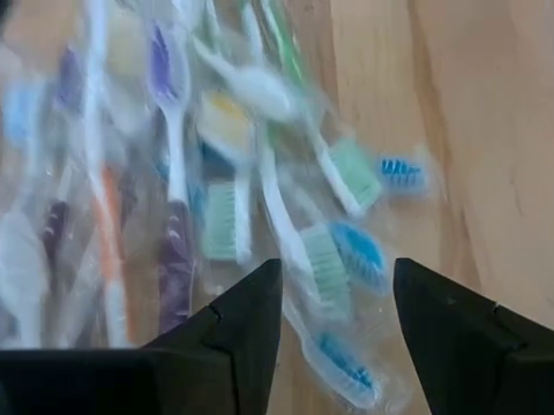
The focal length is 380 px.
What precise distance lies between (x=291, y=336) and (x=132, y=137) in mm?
97

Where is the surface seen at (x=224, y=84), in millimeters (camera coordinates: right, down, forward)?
(-19, -45, 137)

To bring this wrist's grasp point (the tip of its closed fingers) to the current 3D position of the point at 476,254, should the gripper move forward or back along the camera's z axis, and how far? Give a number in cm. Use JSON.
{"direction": "forward", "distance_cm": 3.1}

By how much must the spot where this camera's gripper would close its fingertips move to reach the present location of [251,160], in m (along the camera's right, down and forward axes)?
(-0.026, -0.035, 0.018)

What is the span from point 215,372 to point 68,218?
0.356 feet

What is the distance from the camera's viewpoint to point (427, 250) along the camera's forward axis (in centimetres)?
14.1

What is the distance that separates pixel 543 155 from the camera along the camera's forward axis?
0.153m

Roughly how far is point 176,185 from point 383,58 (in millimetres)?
124

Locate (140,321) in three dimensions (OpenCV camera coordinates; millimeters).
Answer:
(-47, 39, 131)

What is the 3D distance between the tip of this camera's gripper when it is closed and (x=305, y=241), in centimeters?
1.3

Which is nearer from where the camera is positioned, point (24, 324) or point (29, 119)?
point (24, 324)

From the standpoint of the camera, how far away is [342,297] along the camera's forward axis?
4.18 inches

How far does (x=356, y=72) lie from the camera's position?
0.181 meters

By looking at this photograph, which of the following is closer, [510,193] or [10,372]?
[10,372]

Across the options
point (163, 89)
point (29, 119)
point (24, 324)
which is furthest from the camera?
point (29, 119)

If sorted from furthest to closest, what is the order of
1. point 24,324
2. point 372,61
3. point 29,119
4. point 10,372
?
point 372,61 → point 29,119 → point 24,324 → point 10,372

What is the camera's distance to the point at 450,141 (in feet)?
0.526

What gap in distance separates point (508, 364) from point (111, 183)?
0.119m

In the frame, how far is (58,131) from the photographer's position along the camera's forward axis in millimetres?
154

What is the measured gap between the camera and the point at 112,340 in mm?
124

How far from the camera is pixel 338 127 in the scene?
16.8cm

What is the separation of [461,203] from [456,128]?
38 mm

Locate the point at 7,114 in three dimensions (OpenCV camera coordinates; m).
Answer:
(-0.111, -0.039, 0.161)

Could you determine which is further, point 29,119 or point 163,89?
point 29,119

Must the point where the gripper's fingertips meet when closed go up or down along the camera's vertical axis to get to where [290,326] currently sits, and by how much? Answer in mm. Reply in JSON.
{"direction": "down", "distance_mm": 24}

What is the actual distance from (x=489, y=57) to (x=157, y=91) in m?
0.158

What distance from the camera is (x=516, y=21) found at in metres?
0.186
